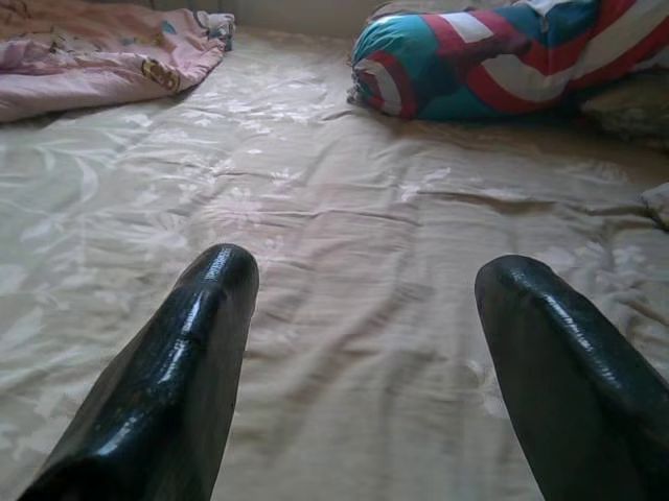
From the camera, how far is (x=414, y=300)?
454 mm

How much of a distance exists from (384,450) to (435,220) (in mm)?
346

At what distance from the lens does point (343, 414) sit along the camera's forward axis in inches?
13.33

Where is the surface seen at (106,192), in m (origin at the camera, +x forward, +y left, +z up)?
(0.538, 0.296, 0.074)

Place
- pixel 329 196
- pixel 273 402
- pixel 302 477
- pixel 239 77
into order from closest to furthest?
pixel 302 477
pixel 273 402
pixel 329 196
pixel 239 77

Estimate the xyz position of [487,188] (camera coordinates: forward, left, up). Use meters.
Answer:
(0.671, -0.242, 0.098)

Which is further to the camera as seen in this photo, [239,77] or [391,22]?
[239,77]

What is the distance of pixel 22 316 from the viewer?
0.37 metres

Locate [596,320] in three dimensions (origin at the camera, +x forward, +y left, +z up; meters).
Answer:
(0.068, -0.043, -0.012)

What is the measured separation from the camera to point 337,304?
43.6cm

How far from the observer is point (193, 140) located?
2.228 feet

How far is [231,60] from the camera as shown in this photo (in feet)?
3.28

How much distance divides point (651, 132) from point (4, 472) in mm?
1088

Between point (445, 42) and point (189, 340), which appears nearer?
point (189, 340)

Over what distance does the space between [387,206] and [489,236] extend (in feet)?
0.48

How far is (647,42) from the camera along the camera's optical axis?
726 millimetres

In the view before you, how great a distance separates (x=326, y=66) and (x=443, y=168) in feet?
1.73

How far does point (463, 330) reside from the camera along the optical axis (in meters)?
0.43

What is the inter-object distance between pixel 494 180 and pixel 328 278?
1.262 ft

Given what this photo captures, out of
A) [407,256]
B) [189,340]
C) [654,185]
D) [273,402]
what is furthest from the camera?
[654,185]

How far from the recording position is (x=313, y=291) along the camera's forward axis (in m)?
0.45

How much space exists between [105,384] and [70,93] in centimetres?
78.0
